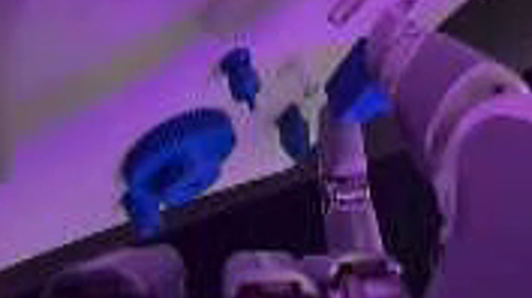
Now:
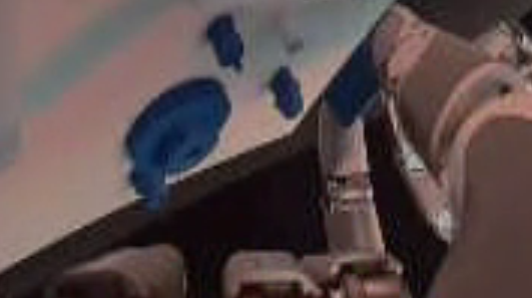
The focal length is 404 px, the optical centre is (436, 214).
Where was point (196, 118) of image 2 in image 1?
[200, 149]
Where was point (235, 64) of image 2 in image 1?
[248, 99]
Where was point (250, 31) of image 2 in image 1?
[267, 68]
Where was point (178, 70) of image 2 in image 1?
[187, 100]
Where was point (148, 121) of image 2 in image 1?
[148, 148]
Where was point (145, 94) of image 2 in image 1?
[148, 121]
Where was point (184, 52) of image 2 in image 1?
[195, 83]
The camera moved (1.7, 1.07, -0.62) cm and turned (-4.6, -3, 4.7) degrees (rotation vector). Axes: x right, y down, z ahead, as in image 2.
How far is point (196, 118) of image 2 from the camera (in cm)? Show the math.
Same point in image 1: (200, 149)
Lens distortion: too large to triangulate
Estimated depth ≈ 19.1 cm
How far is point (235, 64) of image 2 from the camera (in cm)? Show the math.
Same point in image 1: (248, 99)
Lens distortion: too large to triangulate
Estimated depth ≈ 17.0 cm
